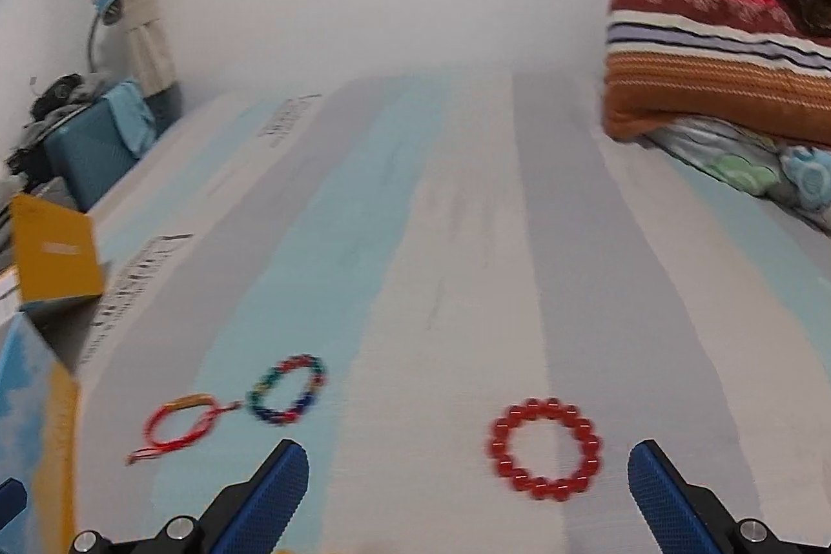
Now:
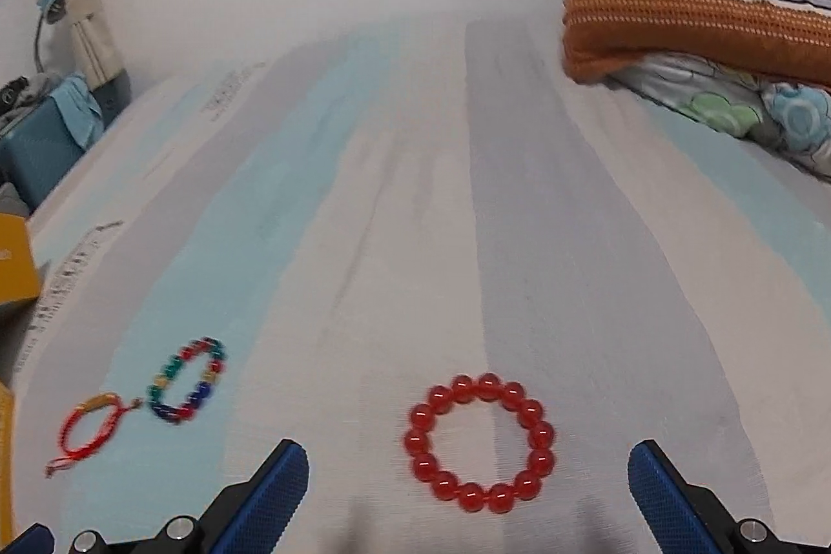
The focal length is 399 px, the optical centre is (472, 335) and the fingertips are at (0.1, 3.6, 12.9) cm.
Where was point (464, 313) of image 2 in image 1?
[531, 349]
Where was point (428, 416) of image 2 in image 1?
[507, 428]
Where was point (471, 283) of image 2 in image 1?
[535, 325]
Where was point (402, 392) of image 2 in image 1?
[486, 409]
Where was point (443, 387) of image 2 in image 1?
[517, 407]
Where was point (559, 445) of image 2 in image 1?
[605, 452]
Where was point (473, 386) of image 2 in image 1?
[540, 407]
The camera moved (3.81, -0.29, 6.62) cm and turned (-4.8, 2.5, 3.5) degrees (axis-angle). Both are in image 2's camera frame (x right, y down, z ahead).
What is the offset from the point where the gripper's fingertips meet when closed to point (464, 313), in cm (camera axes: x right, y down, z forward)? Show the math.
Same point in image 1: (531, 349)
Lens distortion: small
With the camera's turn undone = (531, 349) rotated by (4.8, -2.5, -3.5) degrees = (513, 312)
Disparity in x = 513 - 464 = 49 px
Pixels from centre = 513 - 472 = 41 px
Depth = (focal length · move right - pixels from centre · move ahead) / disparity = (399 · 3.81 - 41 · 6.62) / 49 = (1520.19 - 271.42) / 49 = 1248.77 / 49 = 25.5 cm
Right of the camera = (x - centre x) · depth / focal length = (464 - 472) · 25.5 / 399 = -0.5 cm
Down from the camera = (y - centre y) · depth / focal length = (313 - 335) · 25.5 / 399 = -1.4 cm
From the fingertips = (right, down, depth) - fingertips = (-0.5, -1.4, 25.5) - (0.1, 3.6, 12.9) = (-0.6, -5.0, 12.6) cm
Would the fingertips close on that exact spot? no
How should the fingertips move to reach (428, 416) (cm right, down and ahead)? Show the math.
Same point in image 1: (507, 428)
Lens distortion: small
With the camera's turn undone = (507, 428) rotated by (4.8, -2.5, -3.5) degrees = (494, 391)
Disparity in x = 494 - 428 = 66 px
Pixels from centre = 494 - 472 = 22 px
Depth = (focal length · move right - pixels from centre · move ahead) / disparity = (399 · 3.81 - 22 · 6.62) / 66 = (1520.19 - 145.64) / 66 = 1374.55 / 66 = 20.8 cm
Right of the camera = (x - centre x) · depth / focal length = (428 - 472) · 20.8 / 399 = -2.3 cm
Down from the camera = (y - centre y) · depth / focal length = (416 - 335) · 20.8 / 399 = 4.2 cm
From the fingertips = (right, down, depth) - fingertips = (-2.3, 4.2, 20.8) - (0.1, 3.6, 12.9) = (-2.4, 0.6, 7.9) cm
Would the fingertips close on that exact spot? no
